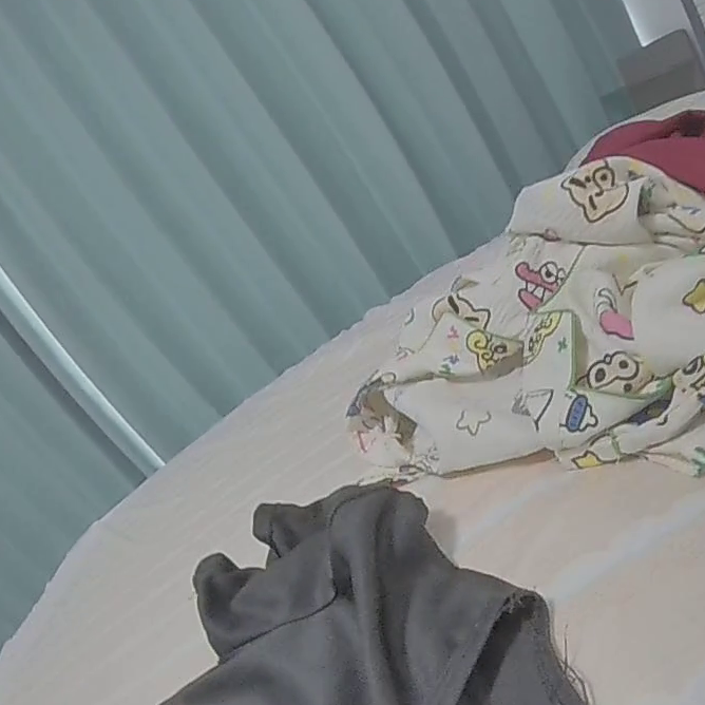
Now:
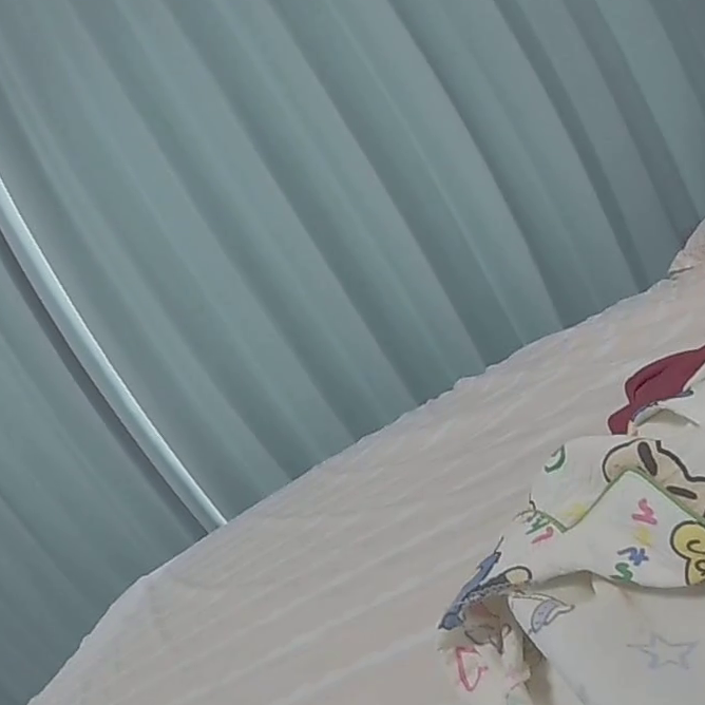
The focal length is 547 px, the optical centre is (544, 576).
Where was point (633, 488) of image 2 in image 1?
[447, 321]
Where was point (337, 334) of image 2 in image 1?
[256, 282]
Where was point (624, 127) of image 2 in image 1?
[507, 77]
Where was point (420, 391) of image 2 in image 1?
[335, 328]
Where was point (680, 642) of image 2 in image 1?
[474, 396]
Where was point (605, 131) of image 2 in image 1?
[489, 82]
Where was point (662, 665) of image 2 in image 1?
[459, 401]
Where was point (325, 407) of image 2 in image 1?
[249, 349]
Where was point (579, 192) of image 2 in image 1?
[468, 138]
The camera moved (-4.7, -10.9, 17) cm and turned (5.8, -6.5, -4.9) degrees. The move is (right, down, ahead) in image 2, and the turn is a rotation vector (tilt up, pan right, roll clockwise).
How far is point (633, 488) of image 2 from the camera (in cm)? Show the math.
Match in image 1: (447, 321)
Lens distortion: too large to triangulate
Estimated depth ≈ 21.0 cm
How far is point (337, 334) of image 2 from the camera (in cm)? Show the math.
Match in image 1: (256, 282)
Lens distortion: too large to triangulate
Estimated depth ≈ 121.2 cm
